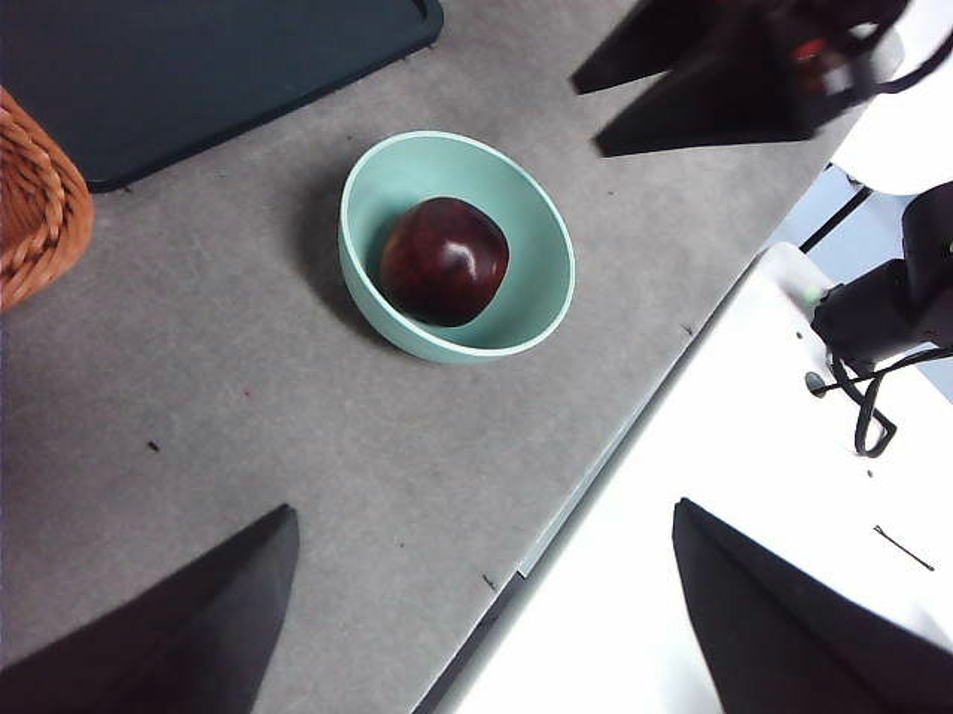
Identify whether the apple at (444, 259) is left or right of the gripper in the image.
left
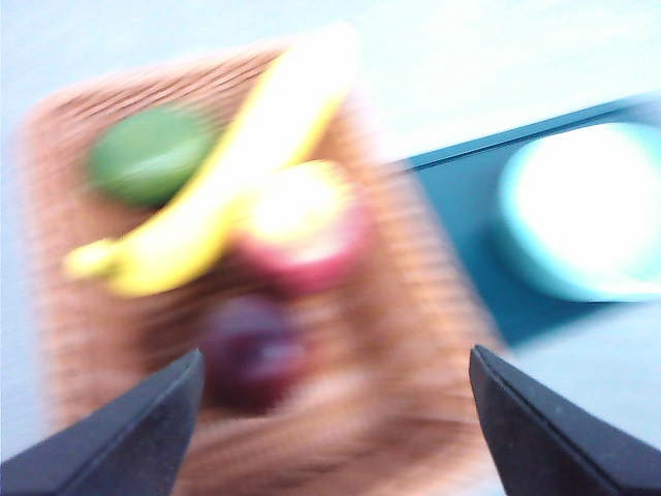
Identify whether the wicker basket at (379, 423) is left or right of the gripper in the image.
right
